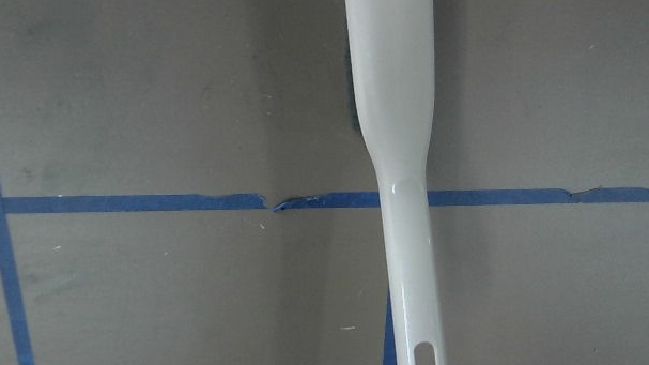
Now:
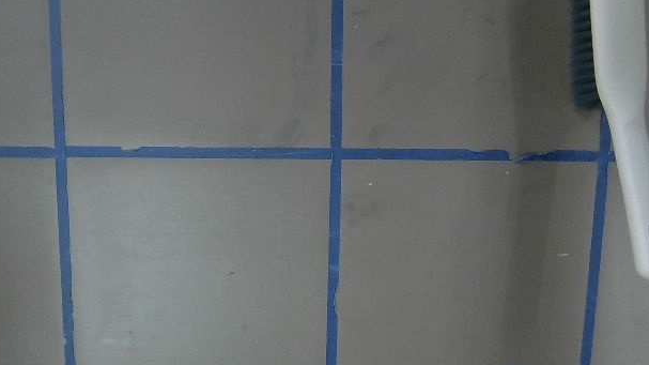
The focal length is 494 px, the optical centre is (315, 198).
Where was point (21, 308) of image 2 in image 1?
out of view
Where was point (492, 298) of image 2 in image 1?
out of view
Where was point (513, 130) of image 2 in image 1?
[266, 165]
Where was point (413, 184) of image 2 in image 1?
[123, 245]
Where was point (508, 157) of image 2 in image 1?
[262, 205]
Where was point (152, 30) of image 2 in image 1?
out of view
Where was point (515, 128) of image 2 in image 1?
[269, 163]
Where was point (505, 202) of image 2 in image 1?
[262, 265]
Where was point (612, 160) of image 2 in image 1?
hidden
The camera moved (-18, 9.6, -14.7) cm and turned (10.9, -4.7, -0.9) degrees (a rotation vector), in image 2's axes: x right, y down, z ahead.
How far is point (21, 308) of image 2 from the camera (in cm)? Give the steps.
Match in image 1: out of view, so can't triangulate
Depth ≈ 45.9 cm
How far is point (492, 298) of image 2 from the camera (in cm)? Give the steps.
Match in image 1: out of view, so can't triangulate
Depth ≈ 45.7 cm
